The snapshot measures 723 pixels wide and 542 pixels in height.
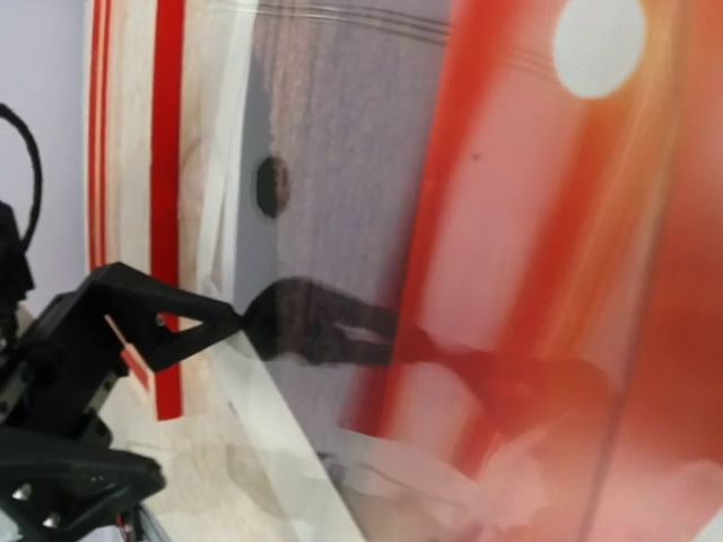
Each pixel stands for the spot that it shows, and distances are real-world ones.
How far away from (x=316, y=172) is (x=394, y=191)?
5.0 centimetres

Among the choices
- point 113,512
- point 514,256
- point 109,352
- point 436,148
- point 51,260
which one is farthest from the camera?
point 51,260

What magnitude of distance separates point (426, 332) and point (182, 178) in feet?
0.843

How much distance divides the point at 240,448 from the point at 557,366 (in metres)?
0.223

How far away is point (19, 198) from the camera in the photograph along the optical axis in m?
0.800

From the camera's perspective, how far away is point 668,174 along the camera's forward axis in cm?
10.4

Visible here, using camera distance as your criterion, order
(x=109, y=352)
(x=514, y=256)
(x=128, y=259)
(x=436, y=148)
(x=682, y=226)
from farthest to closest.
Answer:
(x=128, y=259) > (x=109, y=352) > (x=436, y=148) > (x=514, y=256) > (x=682, y=226)

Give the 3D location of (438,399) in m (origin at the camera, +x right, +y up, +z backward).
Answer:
(0.024, -0.037, -0.166)

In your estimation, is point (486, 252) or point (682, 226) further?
point (486, 252)

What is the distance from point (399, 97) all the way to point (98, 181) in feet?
1.954

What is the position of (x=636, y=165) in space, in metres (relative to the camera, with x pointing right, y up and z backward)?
(0.058, 0.022, -0.110)

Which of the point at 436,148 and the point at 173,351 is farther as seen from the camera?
the point at 173,351

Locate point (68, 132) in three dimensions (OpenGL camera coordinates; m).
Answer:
(-0.457, 0.221, -0.845)

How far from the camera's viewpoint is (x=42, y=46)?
2.686 feet

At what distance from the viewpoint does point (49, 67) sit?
0.826 m

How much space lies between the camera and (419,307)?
0.171 metres

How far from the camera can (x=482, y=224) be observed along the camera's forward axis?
0.485 feet

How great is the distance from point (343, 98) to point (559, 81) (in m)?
0.092

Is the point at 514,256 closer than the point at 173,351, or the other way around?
the point at 514,256

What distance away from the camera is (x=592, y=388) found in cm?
12.2

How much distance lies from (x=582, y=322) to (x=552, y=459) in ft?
0.114

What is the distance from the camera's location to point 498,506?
0.480ft

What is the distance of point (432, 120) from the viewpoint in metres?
0.162
